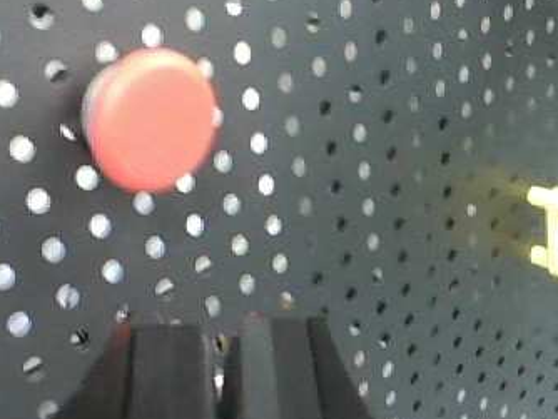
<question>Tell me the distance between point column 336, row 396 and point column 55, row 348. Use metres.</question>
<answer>0.165m</answer>
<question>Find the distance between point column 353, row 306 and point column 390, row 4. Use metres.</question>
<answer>0.120m</answer>
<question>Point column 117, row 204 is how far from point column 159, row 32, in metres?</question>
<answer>0.053m</answer>
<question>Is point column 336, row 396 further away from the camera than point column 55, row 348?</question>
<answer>No</answer>
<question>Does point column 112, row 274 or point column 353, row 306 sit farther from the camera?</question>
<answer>Point column 353, row 306</answer>
